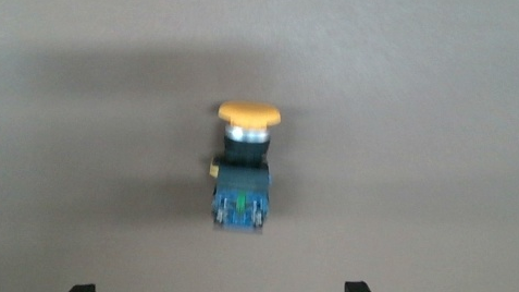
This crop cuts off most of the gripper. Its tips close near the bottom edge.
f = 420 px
Input: How far is the button at (243, 165) from the end effector fingertips?
A: 20.2 cm
B: 11.7 cm
C: 34.9 cm
D: 6.8 cm
Output: B
